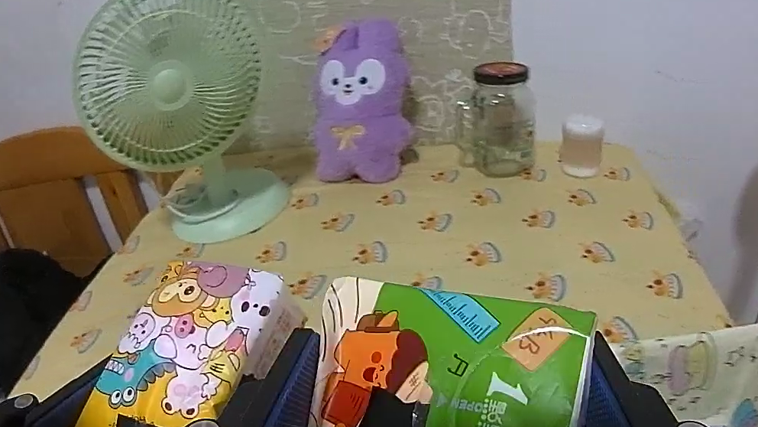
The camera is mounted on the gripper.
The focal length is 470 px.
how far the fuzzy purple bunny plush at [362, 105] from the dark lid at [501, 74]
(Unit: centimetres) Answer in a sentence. My estimate is 18.2 cm.
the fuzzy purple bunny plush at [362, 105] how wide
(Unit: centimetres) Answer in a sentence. My estimate is 12.0 cm.
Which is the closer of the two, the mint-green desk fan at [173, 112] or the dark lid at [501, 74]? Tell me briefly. The mint-green desk fan, it seems.
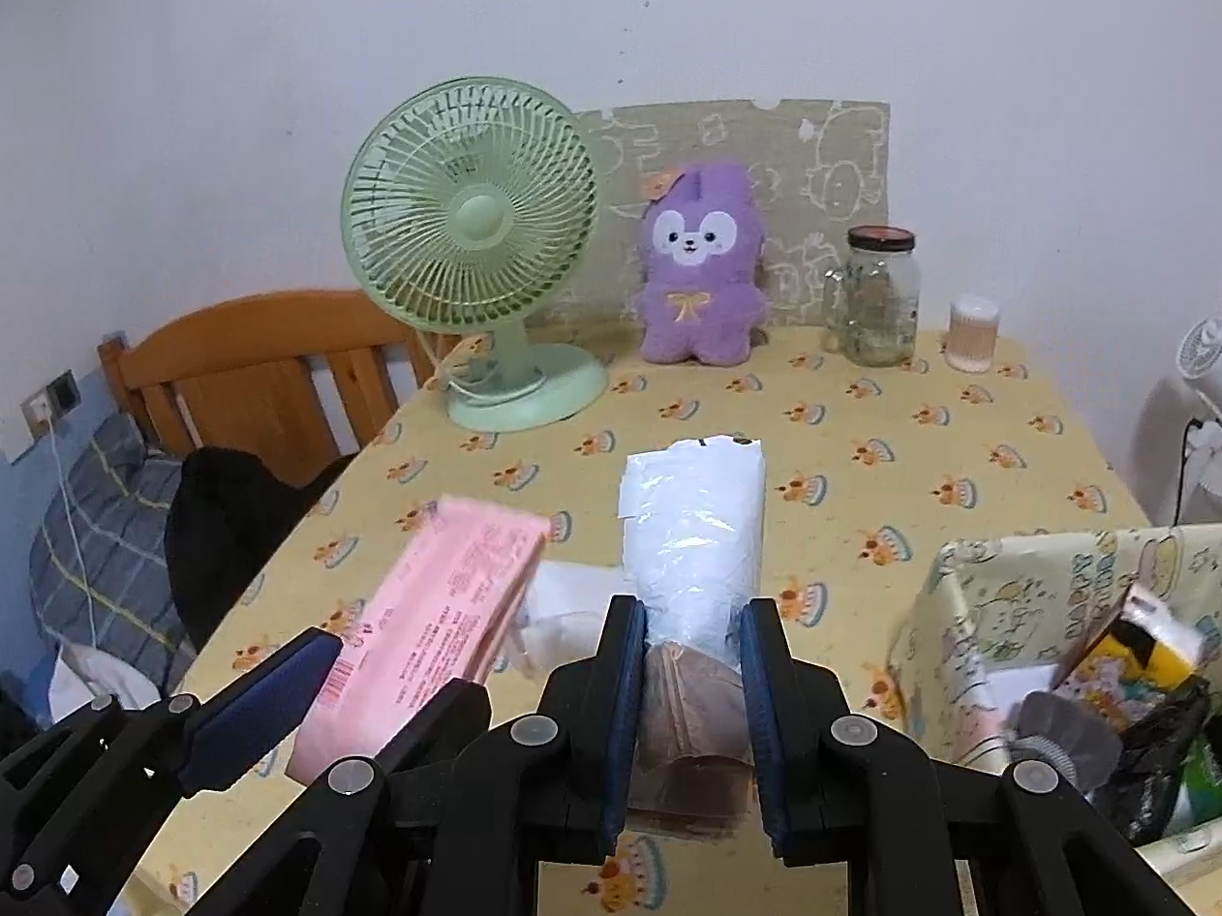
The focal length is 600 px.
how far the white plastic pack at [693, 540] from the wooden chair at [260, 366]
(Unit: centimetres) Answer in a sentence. My estimate is 98.8 cm.
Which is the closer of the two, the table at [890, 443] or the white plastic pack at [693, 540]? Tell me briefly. The white plastic pack, it seems.
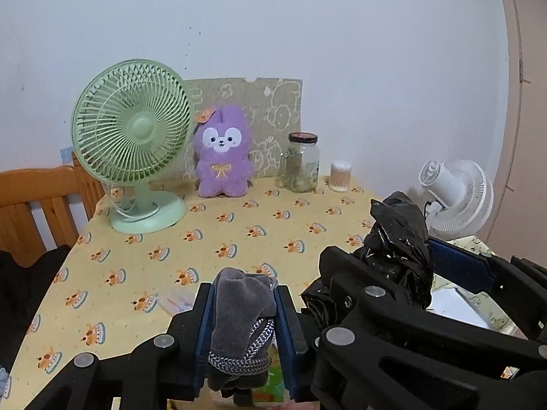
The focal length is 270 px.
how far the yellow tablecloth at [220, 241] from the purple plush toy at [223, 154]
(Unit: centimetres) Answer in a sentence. My estimate is 22.5 cm.
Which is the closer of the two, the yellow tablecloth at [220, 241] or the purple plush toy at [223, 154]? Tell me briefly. The yellow tablecloth, it seems.
